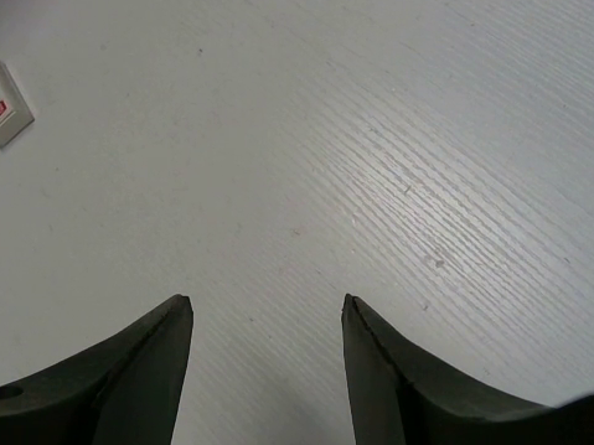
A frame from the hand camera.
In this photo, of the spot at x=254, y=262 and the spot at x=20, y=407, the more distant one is the spot at x=254, y=262.
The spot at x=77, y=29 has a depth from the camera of 0.329 m.
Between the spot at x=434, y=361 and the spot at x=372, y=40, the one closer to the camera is the spot at x=434, y=361.
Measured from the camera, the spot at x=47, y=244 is 0.303 m away.
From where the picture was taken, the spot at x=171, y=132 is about 0.295 m away.
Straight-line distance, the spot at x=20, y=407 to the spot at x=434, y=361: 0.072 m.
